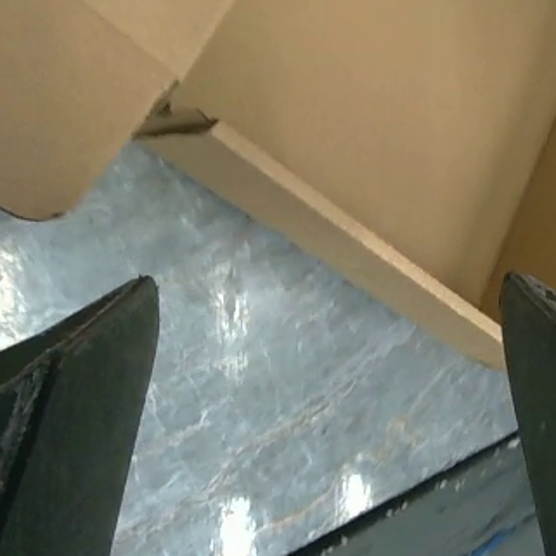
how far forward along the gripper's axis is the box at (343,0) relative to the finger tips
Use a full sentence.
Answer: The forward distance from the fingertips along the gripper's pointing direction to the box at (343,0) is 0.154 meters.
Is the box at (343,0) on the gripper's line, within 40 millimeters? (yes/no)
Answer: Yes
